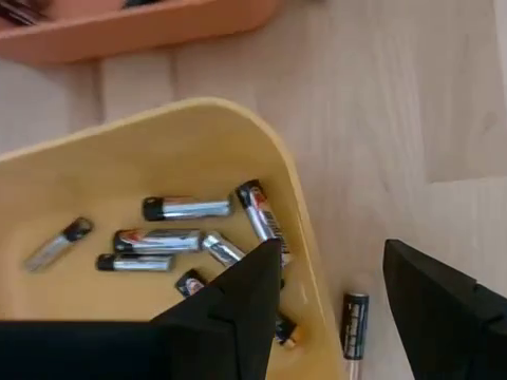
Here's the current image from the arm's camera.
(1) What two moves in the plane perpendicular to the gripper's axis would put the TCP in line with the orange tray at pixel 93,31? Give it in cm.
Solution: 11.3 cm to the left, 7.1 cm up
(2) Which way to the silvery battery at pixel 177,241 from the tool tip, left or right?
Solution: Left
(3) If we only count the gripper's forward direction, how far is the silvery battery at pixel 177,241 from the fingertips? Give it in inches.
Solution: Roughly 2.7 in
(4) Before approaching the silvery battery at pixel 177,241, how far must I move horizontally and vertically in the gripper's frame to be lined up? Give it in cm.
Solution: 7.9 cm to the left, 3.5 cm down
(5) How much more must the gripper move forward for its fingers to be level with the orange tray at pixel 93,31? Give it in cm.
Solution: Roughly 8.5 cm
